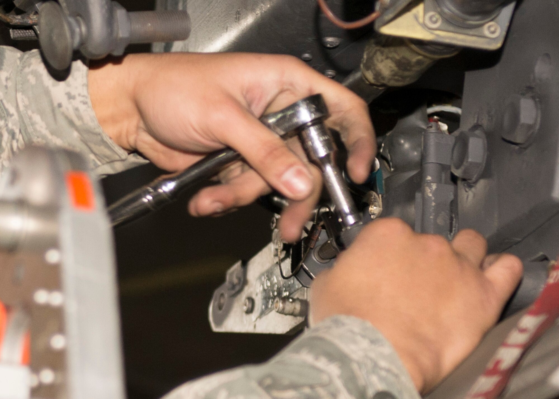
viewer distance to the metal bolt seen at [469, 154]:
505 millimeters
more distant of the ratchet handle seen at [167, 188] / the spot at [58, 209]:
The ratchet handle seen at [167, 188]
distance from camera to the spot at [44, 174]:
324 millimeters
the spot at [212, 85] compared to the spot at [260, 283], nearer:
The spot at [212, 85]
